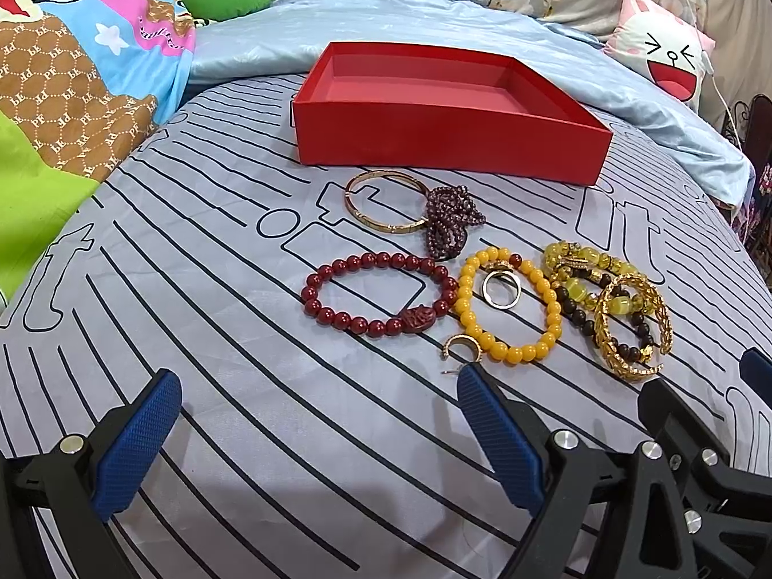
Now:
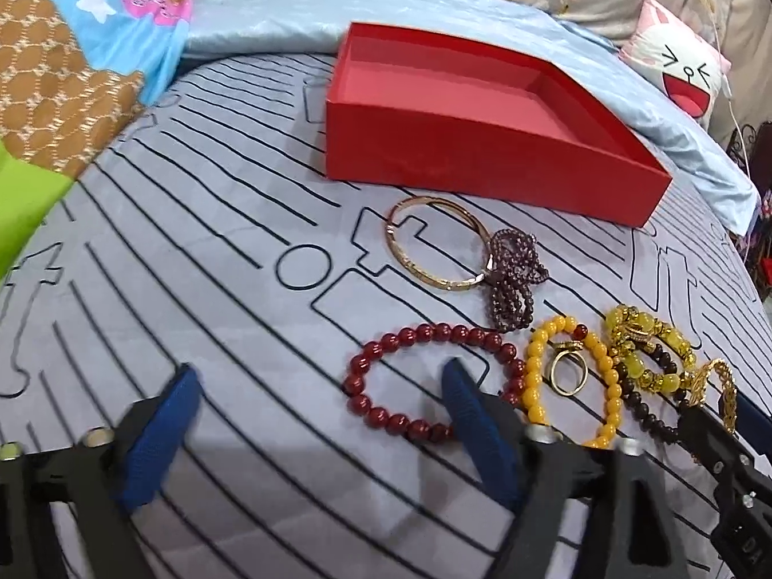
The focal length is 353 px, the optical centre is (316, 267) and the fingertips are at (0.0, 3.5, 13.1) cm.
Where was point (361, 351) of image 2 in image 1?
[316, 272]
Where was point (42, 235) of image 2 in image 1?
[77, 220]
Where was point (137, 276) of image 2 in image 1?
[152, 238]
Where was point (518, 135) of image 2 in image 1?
[460, 112]
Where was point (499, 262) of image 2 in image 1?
[434, 209]
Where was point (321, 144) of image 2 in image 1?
[297, 140]
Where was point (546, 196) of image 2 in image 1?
[493, 164]
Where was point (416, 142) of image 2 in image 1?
[367, 128]
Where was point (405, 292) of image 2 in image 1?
[356, 235]
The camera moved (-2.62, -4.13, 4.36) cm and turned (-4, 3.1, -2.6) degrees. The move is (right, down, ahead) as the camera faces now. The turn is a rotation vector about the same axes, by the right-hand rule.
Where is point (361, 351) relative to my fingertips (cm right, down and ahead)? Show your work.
Same point in image 1: (316, 272)
Lens distortion: small
With the camera's turn undone = (316, 272) rotated by (4, -3.1, 2.6) degrees = (297, 247)
Parallax in y = 247 − 351 = -104 px
Pixels from centre = 247 − 267 = -20 px
Depth = (focal length × move down − pixels from centre × move ahead) / parallax = (353 × (-4.13) − (-20) × 4.36) / (-104) = (-1457.89 − (-87.2)) / (-104) = -1370.69 / (-104) = 13.2 cm
Right of the camera = (x − centre x) × depth / focal length = (361 − 316) × 13.2 / 353 = 1.7 cm
Down from the camera = (y − centre y) × depth / focal length = (351 − 267) × 13.2 / 353 = 3.1 cm
From the fingertips = (right, down, depth) − fingertips = (1.7, 3.1, 13.2) − (0.0, 3.5, 13.1) = (1.7, -0.4, 0.1) cm
Between the fingers? yes
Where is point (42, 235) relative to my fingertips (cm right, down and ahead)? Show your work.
Same point in image 1: (77, 220)
Lens distortion: too large to triangulate
Estimated depth ≈ 17.1 cm
Right of the camera ≈ -17.1 cm
Down from the camera ≈ -2.0 cm
From the fingertips = (right, down, depth) − fingertips = (-17.1, -2.0, 17.1) − (0.0, 3.5, 13.1) = (-17.1, -5.5, 4.0) cm
Between the fingers? no
